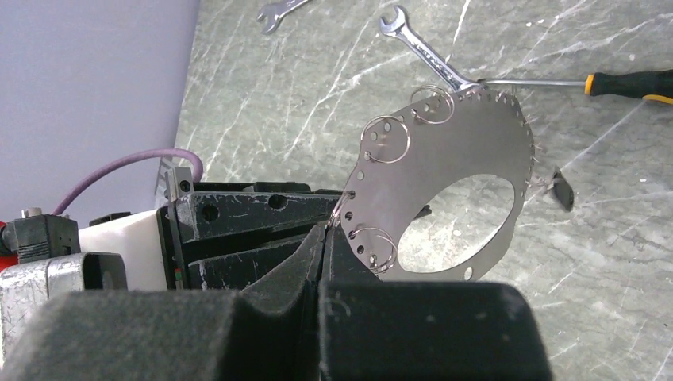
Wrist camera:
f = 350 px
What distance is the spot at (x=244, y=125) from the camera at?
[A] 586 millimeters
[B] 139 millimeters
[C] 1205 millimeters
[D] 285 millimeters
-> A
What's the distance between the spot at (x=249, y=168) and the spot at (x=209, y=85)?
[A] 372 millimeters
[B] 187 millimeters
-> B
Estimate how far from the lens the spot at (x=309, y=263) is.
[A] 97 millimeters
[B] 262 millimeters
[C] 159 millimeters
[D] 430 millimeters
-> A
